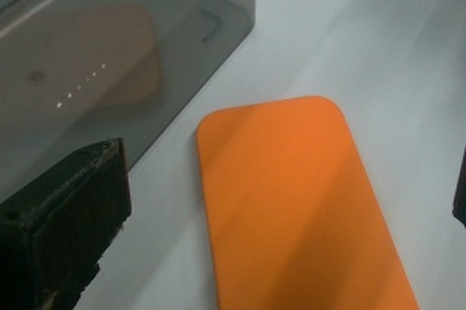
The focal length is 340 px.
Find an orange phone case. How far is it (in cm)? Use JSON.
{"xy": [308, 261], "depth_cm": 13.5}
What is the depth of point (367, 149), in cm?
17.4
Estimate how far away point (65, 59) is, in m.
0.20
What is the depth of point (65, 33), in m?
0.20
